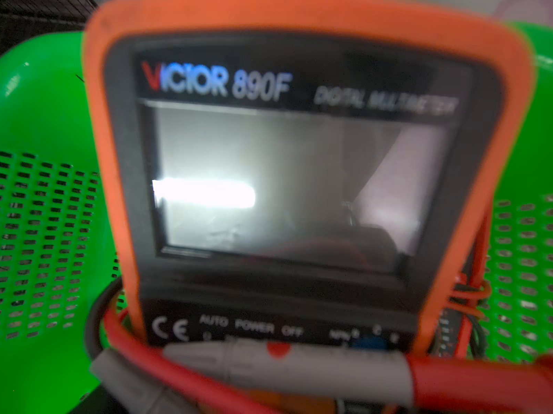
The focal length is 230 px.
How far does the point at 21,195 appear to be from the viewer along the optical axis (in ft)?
0.56

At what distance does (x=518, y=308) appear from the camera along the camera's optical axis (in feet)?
0.44

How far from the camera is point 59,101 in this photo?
0.534 ft

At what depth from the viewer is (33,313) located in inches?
6.89

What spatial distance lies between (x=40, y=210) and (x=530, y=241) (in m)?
0.33

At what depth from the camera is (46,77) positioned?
0.492 feet

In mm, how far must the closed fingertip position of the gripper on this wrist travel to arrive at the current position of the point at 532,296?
144

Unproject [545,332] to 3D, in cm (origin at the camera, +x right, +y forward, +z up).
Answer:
(13.7, 12.2, -6.0)

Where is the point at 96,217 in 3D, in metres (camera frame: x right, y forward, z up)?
(-0.170, 0.213, -0.009)

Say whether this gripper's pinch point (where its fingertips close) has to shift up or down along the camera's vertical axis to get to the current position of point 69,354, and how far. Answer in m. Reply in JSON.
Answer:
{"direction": "down", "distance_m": 0.063}

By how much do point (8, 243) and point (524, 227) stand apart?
0.34m

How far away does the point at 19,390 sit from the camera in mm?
158

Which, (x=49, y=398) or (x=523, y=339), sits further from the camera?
(x=49, y=398)

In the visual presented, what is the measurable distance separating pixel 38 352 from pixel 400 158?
272mm

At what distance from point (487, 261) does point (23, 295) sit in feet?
1.08

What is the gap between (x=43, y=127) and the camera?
0.549 feet

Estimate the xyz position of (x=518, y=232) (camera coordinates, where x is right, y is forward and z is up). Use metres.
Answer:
(0.140, 0.139, -0.014)

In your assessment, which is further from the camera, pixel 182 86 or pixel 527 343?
pixel 527 343

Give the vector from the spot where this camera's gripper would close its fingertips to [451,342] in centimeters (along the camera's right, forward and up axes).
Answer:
(9.9, 3.7, -2.0)

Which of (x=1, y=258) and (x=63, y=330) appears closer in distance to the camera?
(x=1, y=258)

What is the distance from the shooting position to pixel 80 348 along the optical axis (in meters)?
0.19

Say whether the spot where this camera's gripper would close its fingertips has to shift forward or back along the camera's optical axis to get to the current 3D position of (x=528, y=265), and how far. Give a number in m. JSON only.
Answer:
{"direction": "forward", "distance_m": 0.037}

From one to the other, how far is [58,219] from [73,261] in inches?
1.45

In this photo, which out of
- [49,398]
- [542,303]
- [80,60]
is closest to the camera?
[542,303]

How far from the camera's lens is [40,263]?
0.586ft

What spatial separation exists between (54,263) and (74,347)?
6.9 cm

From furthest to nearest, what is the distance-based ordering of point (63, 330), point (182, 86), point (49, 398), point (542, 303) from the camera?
point (63, 330) → point (49, 398) → point (542, 303) → point (182, 86)
